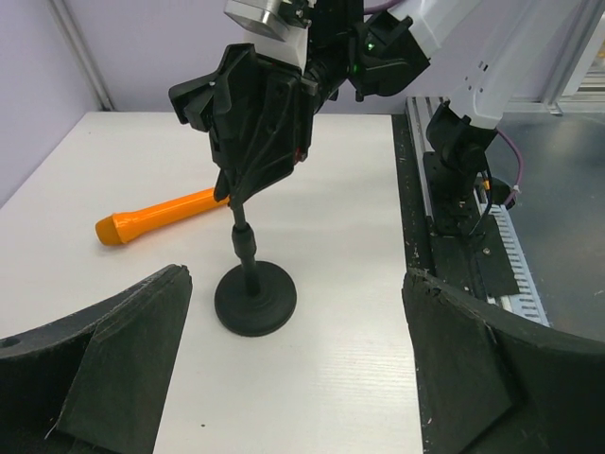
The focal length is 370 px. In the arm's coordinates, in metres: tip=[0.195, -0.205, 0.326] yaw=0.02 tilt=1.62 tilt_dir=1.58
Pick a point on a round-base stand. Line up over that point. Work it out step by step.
Round-base stand: at (249, 316)
Where the gripper would land: (323, 452)
Offset right in the picture: about -0.086 m
Offset up in the picture: about 0.151 m
Picture right, in the arm's axes = (cos(yaw), sin(yaw)) = (cos(0.02), sin(0.02)) = (1.000, 0.020)
Picture up, in the arm's axes = (-sin(yaw), cos(yaw)) = (-0.020, 1.000)
Move = offset right * picture right + offset up * picture up = -0.086 * (1.000, 0.020) + 0.151 * (-0.020, 1.000) = (-0.089, 0.149) m
New position = tip + move = (0.195, -0.205) + (-0.089, 0.149) = (0.106, -0.056) m
Distance to move = sqrt((-0.089)^2 + 0.149^2) = 0.174 m
Lined up to begin with (within 0.02 m)? 0.174 >= 0.02, so no
